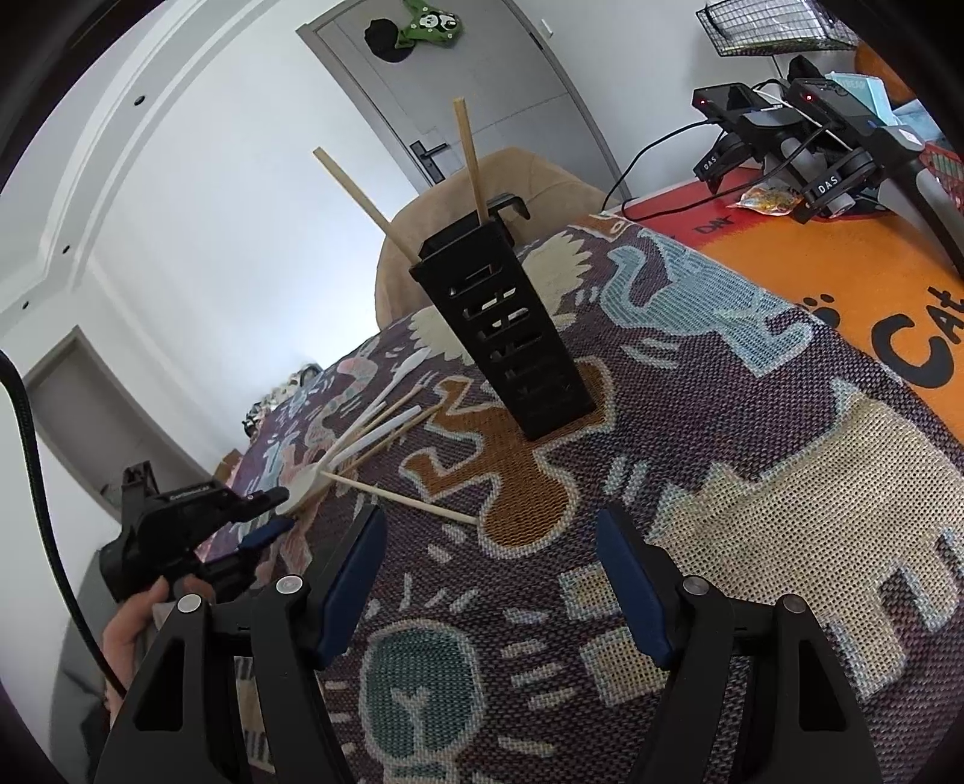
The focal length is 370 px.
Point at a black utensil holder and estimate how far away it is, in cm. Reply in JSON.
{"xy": [483, 292], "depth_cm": 16.6}
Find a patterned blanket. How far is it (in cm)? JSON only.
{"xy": [761, 450], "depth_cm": 13.0}
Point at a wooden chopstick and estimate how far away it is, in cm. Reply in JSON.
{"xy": [359, 485], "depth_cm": 28.0}
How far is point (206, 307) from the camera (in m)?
1.639
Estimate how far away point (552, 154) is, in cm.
135.9
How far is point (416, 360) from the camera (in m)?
0.402
